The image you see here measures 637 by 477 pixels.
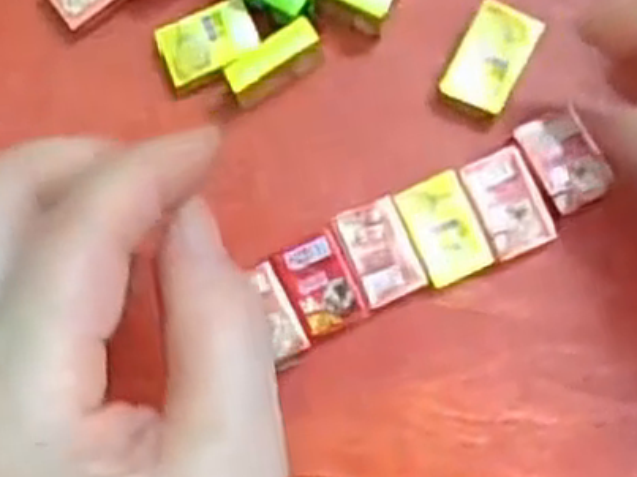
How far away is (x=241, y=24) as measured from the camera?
29.5 cm

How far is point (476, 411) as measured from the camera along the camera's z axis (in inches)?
11.30

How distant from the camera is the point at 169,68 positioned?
29.3 centimetres

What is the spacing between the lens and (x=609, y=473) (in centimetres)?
28.5

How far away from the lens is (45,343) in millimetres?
195

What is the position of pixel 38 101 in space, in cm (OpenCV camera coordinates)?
(-7.6, -3.7, 30.0)

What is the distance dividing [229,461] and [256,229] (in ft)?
0.318

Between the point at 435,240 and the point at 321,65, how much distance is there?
0.183ft

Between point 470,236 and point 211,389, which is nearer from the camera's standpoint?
point 211,389

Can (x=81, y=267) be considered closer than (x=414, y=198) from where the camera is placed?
Yes

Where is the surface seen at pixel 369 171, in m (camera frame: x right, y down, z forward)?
(0.013, -0.017, 0.297)

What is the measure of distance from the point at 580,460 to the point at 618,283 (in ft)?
0.149

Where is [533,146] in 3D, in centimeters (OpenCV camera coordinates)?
(5.3, -2.3, 28.8)

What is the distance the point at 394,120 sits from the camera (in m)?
0.298

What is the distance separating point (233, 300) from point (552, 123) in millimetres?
108

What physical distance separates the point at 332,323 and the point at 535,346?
52 millimetres

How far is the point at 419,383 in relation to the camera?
0.289 m

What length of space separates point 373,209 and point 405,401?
5.0 centimetres

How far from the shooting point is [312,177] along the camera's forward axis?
0.297 metres

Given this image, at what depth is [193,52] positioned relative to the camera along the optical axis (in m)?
0.293

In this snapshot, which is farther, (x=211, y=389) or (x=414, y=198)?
(x=414, y=198)
